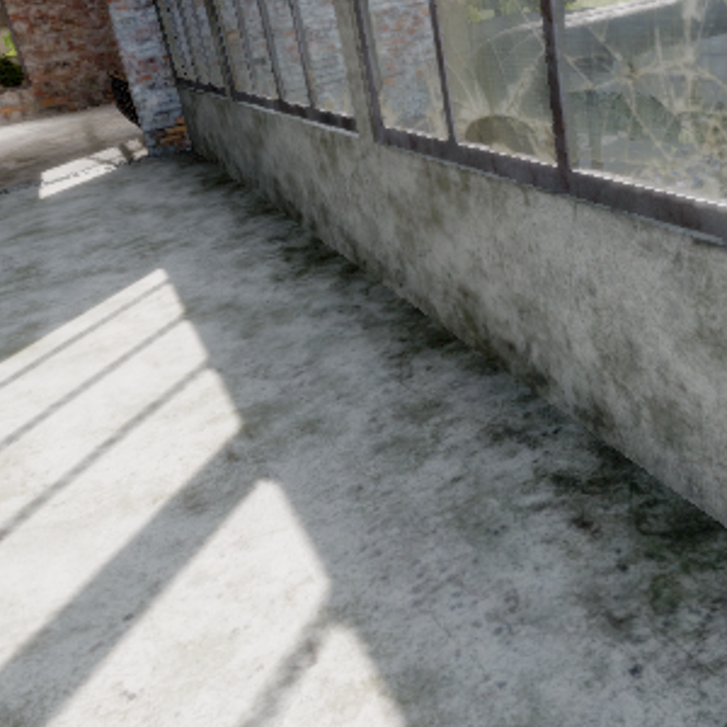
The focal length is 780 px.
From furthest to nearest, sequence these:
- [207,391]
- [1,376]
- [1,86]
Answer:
[1,86] → [1,376] → [207,391]

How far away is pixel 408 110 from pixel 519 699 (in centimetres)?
964

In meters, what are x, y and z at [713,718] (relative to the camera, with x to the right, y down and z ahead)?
(0.71, 0.70, 1.64)

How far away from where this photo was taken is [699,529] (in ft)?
6.90

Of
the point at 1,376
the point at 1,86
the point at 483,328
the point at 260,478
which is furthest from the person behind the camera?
the point at 1,86

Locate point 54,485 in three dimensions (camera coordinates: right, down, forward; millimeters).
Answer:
(-1126, 425, 2944)

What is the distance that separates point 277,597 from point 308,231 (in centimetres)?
346

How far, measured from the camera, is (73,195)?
817 cm

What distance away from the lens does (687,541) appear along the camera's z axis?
2.07m

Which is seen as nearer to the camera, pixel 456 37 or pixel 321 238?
pixel 321 238

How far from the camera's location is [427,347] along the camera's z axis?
3.36 metres

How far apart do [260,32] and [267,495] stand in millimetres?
8205

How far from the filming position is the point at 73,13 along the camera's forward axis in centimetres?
1735

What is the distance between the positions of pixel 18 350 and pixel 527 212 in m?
3.04

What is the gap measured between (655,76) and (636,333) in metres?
31.1

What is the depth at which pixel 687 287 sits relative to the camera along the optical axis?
1.88 meters

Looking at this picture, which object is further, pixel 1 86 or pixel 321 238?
pixel 1 86

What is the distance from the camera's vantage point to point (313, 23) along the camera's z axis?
9521 millimetres

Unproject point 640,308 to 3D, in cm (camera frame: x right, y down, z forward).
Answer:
(76, -16, 209)

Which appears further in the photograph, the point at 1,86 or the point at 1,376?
the point at 1,86

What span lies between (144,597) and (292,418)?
933mm

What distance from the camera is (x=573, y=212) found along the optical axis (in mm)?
2224

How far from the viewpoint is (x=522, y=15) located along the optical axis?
117 feet
